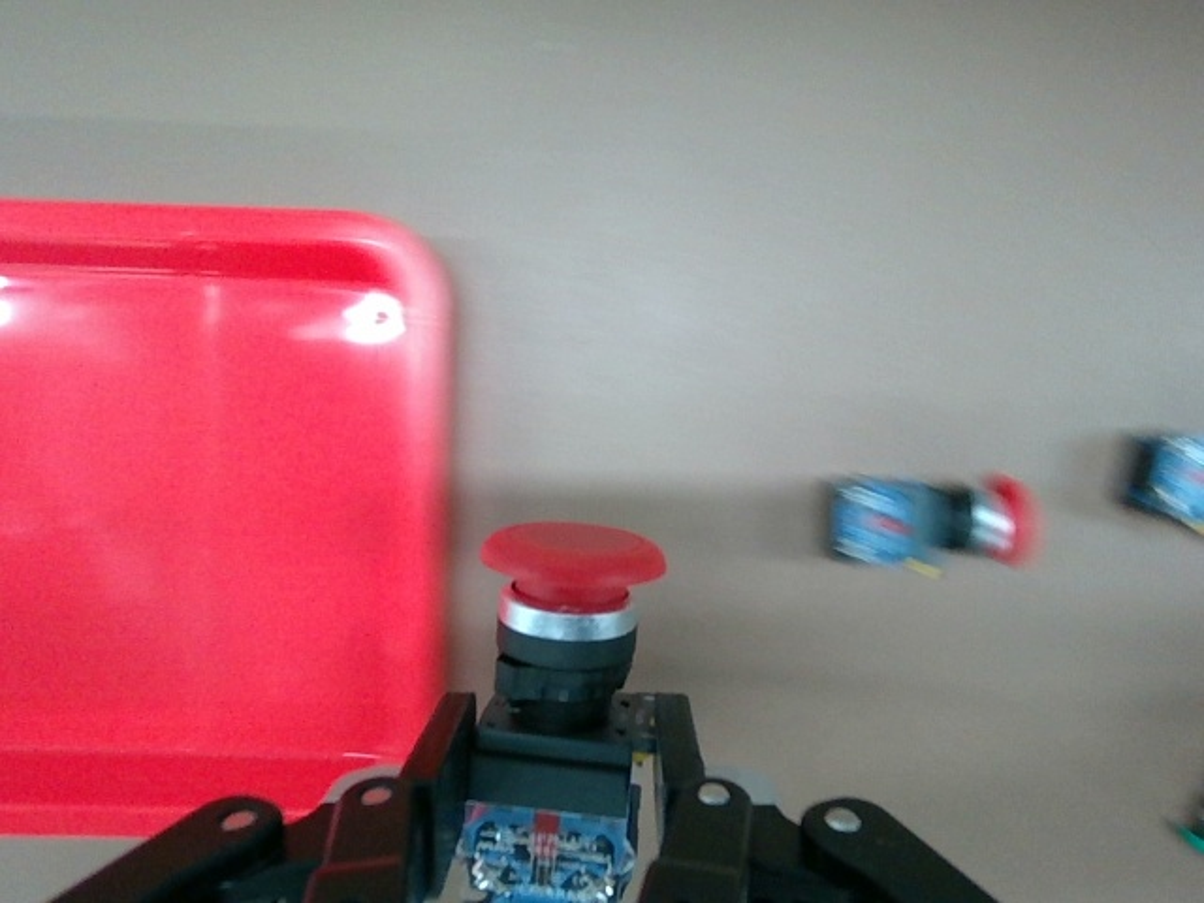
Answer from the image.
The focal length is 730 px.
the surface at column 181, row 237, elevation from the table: 3.0 cm
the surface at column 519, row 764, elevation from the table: 18.7 cm
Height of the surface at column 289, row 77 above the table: 0.0 cm
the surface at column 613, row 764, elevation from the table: 18.7 cm
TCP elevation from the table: 16.5 cm
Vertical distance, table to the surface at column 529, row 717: 18.2 cm
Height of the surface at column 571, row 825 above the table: 18.7 cm
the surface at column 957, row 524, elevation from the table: 2.8 cm
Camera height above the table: 32.3 cm
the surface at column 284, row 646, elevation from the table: 0.0 cm
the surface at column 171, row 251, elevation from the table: 2.3 cm
